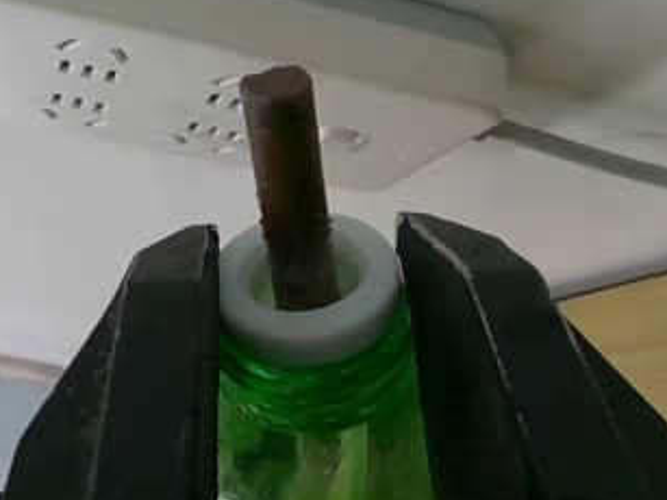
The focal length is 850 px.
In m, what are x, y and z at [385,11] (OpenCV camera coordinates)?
(0.013, -0.059, 0.210)

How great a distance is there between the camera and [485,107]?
23.3cm

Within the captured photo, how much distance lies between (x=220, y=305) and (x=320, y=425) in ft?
0.06

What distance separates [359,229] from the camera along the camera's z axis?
96 mm

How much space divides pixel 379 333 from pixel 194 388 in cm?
2.7

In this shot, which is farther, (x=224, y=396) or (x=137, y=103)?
(x=137, y=103)

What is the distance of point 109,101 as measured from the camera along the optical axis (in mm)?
243

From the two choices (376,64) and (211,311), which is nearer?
(211,311)

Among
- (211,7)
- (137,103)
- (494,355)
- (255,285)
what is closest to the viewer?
(494,355)

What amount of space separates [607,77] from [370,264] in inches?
7.62

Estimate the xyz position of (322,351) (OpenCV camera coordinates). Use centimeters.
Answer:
(-0.1, 1.0, 8.8)

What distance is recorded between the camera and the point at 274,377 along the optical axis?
0.09m

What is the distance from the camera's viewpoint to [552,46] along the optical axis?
0.816 ft

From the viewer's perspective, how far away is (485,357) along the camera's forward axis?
0.242ft

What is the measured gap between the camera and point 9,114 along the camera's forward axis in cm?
25.9

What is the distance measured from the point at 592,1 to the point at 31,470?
7.97 inches

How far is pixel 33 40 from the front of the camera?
8.28 inches

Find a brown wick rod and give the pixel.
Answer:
(285,164)
